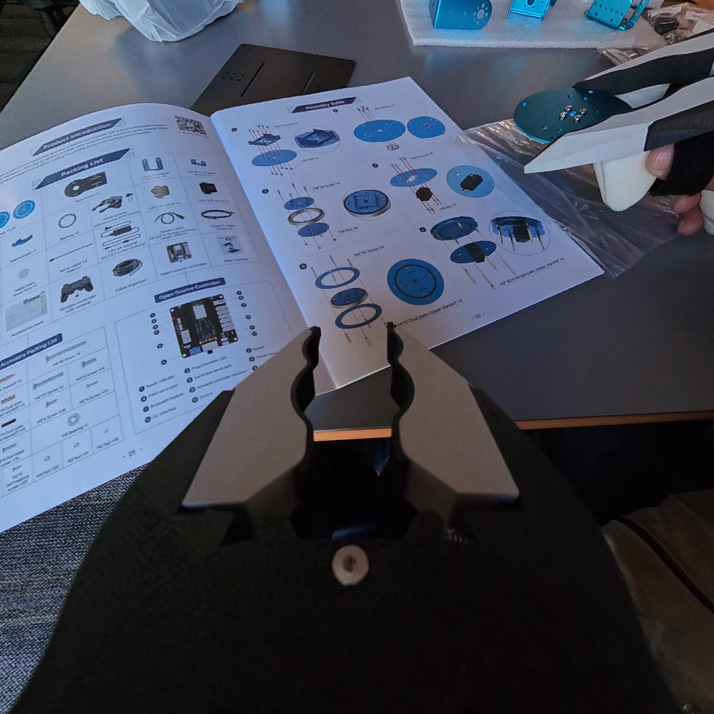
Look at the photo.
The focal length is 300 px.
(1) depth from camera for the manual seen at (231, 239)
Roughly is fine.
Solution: ~204 millimetres
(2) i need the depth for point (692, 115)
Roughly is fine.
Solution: ~157 millimetres
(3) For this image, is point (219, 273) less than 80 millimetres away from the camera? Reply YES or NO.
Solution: NO
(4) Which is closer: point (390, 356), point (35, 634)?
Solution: point (390, 356)
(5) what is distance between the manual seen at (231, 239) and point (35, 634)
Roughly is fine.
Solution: ~1119 millimetres
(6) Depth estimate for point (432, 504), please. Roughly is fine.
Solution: ~68 millimetres
